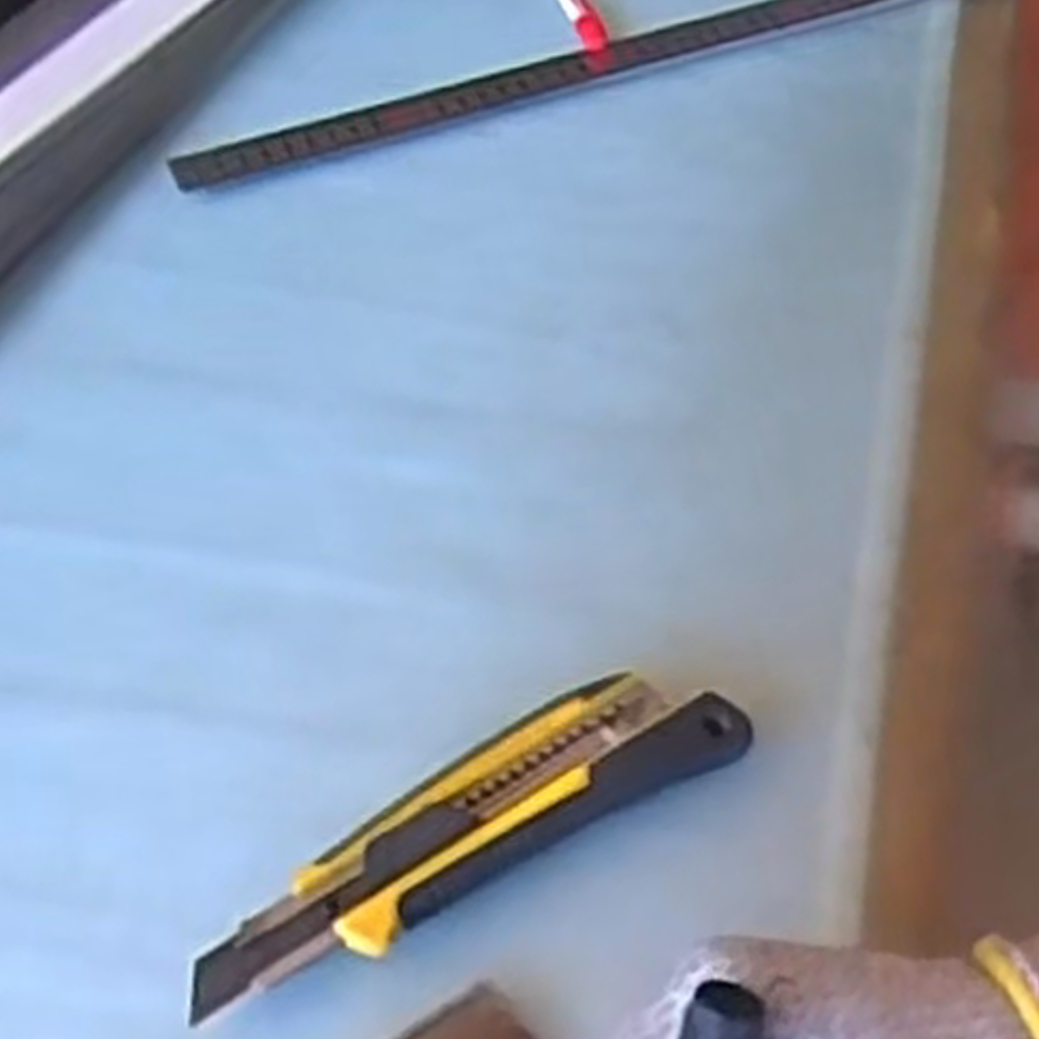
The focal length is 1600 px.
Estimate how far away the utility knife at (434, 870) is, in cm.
45.4
